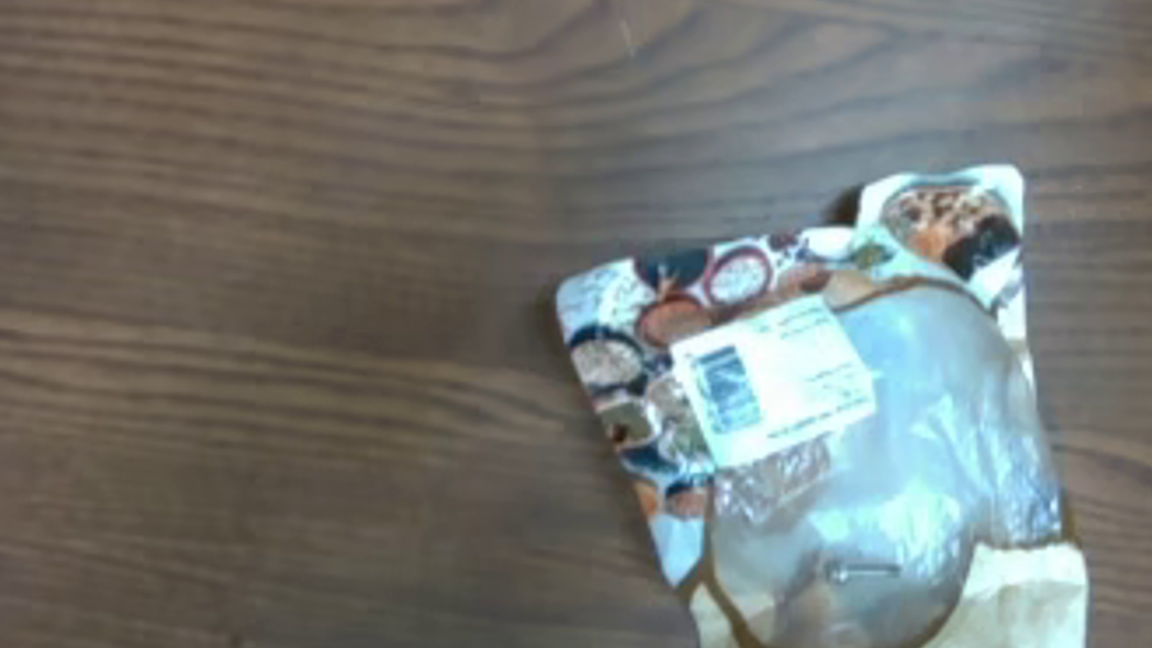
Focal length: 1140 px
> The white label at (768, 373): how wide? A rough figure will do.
2 in
